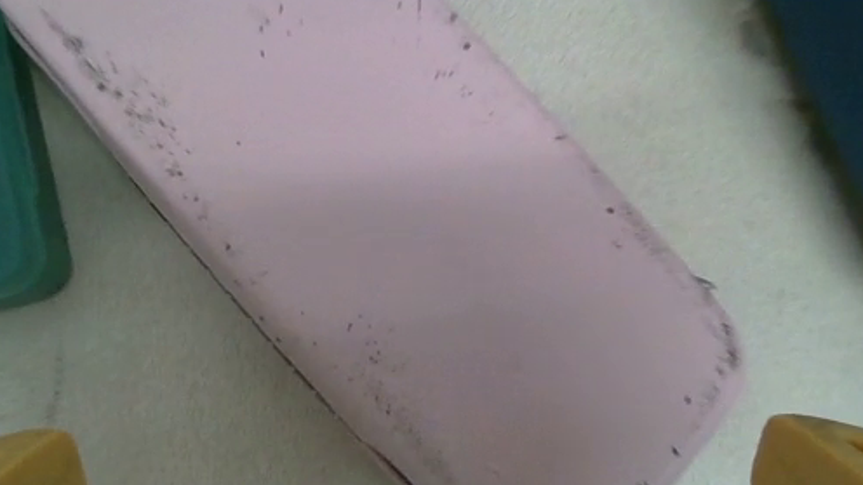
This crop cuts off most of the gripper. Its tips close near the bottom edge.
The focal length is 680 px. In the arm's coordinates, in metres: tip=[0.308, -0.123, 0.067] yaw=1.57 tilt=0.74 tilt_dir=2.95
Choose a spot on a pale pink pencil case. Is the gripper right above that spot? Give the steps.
Pale pink pencil case: at (361, 193)
Spot straight below the gripper: (397, 451)
Gap right in the image ≈ -0.007 m
Gap up in the image ≈ 0.044 m
Image right, in the arm's axes = (cos(yaw), sin(yaw)) = (cos(1.57), sin(1.57)) = (0.001, 1.000)
Image up, in the arm's axes = (-sin(yaw), cos(yaw)) = (-1.000, 0.001)
Move = gap right × image right + gap up × image up = -0.007 × (0.001, 1.000) + 0.044 × (-1.000, 0.001) = (-0.044, -0.007) m
Goal = tip + move = (0.308, -0.123) + (-0.044, -0.007) = (0.264, -0.130) m
Length of the move = √((-0.044)² + (-0.007)²) = 0.045 m
Lined up (within 0.02 m)? 0.045 ≥ 0.02, so no
